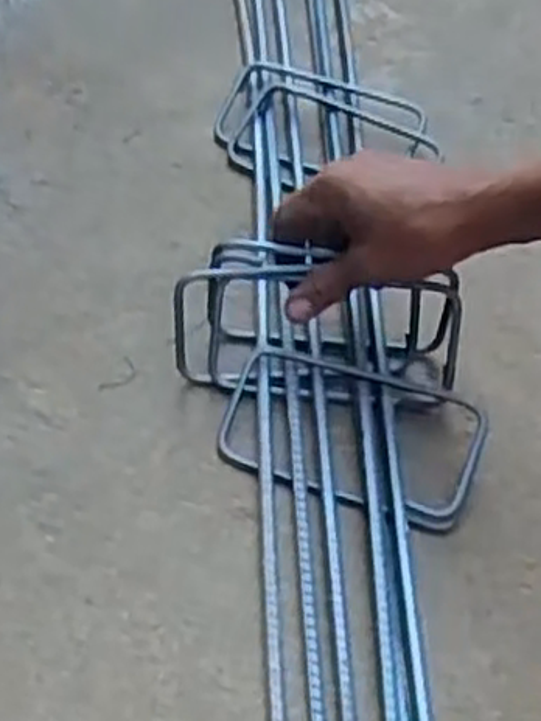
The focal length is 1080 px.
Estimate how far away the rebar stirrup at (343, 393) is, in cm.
61.9
